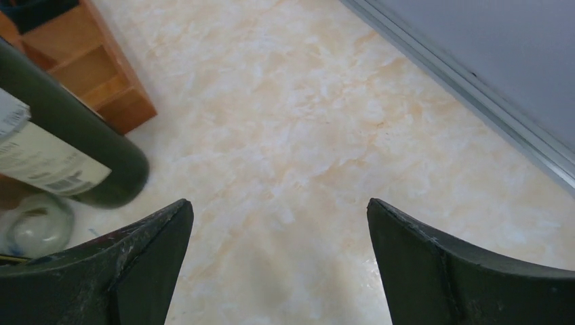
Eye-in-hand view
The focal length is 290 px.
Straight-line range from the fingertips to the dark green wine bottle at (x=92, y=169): 18 centimetres.
